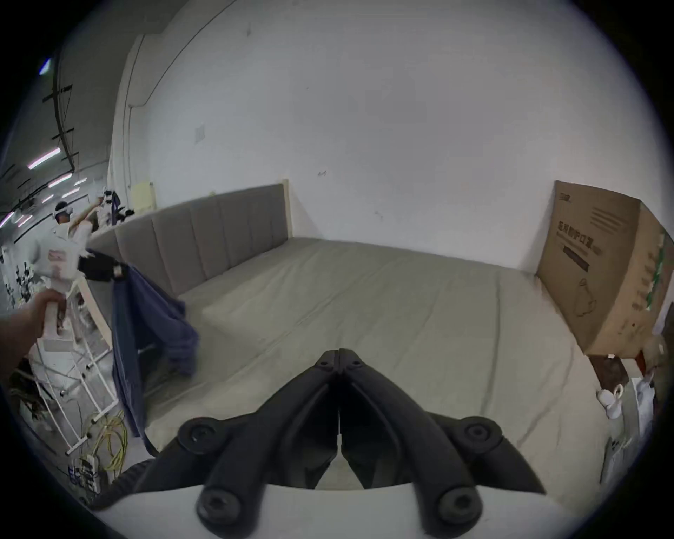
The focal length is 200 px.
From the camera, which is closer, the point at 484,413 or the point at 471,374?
the point at 484,413

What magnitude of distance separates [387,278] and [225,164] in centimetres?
160.6

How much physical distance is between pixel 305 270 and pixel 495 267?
909mm

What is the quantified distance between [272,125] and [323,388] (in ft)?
4.795

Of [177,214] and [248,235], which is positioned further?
[248,235]

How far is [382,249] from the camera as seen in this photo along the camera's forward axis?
40.01 inches

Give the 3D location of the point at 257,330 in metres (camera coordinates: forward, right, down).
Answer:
(0.501, -0.217, 0.165)

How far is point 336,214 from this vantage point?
113.5 centimetres

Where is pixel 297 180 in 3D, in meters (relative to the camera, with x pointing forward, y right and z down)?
(1.151, -0.249, -0.561)

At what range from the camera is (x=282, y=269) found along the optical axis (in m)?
0.846

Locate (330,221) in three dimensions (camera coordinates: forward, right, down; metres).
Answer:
(1.172, -0.041, -0.292)

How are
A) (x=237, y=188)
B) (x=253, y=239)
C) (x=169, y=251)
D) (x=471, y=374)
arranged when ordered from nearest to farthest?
(x=471, y=374)
(x=169, y=251)
(x=253, y=239)
(x=237, y=188)

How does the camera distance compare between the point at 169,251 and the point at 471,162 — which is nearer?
the point at 169,251

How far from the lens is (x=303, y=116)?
0.946m

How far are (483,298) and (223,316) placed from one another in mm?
876

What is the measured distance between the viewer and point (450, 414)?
0.861ft

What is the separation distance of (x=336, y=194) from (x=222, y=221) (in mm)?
631

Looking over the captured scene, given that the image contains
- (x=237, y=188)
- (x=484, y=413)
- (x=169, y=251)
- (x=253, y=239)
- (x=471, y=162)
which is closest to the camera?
(x=484, y=413)

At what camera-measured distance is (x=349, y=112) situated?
0.838 meters

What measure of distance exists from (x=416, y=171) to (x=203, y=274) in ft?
3.628

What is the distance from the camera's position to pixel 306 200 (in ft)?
3.877

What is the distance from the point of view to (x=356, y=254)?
0.957 m

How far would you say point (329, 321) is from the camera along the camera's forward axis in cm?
53.1
